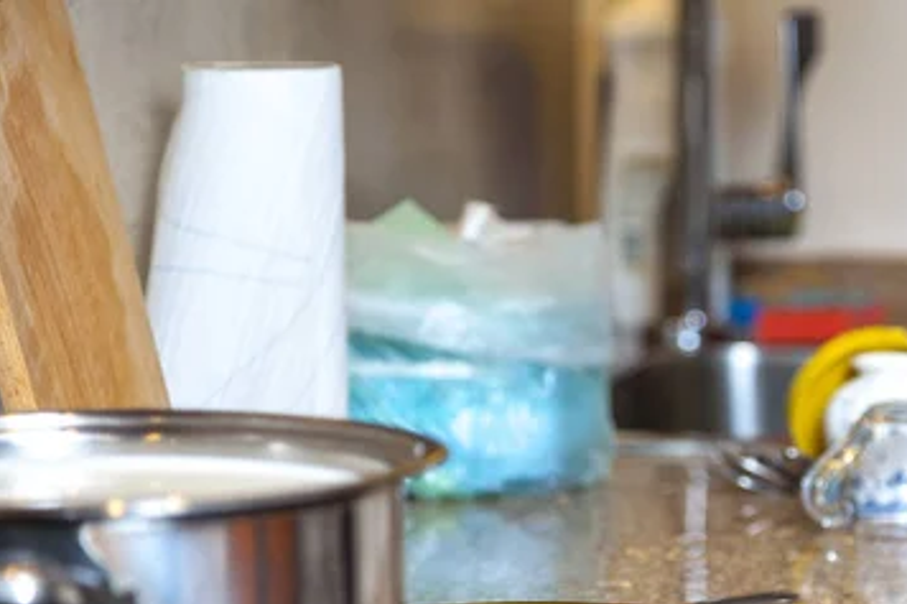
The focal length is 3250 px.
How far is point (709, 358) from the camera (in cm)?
298.6
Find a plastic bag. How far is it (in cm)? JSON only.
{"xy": [485, 347], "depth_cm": 212.6}
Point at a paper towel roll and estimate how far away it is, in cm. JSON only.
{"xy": [253, 243], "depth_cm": 189.1}
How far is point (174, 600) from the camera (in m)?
1.271
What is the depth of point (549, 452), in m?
2.186
